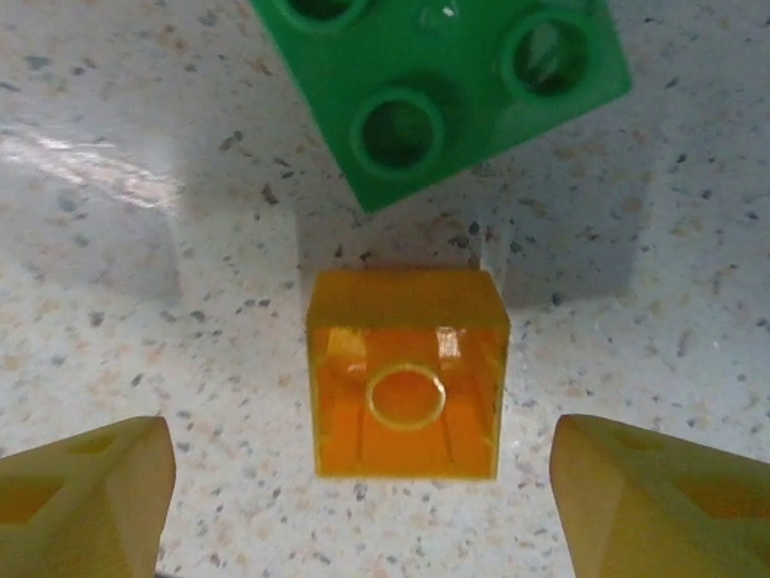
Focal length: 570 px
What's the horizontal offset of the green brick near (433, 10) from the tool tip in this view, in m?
Something like 0.006 metres to the right.
